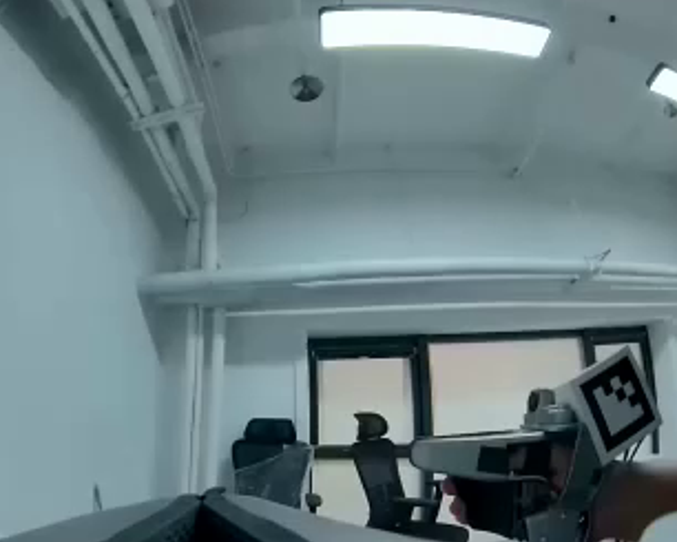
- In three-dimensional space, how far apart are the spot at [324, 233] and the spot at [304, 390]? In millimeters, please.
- 1218 millimeters.
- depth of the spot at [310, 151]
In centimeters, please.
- 304.7 centimeters.
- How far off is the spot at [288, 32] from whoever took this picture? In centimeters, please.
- 194.8 centimeters.
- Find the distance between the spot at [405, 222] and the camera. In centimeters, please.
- 291.4 centimeters.
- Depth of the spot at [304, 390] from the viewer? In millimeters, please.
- 2379 millimeters.
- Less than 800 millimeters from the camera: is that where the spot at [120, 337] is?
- No.
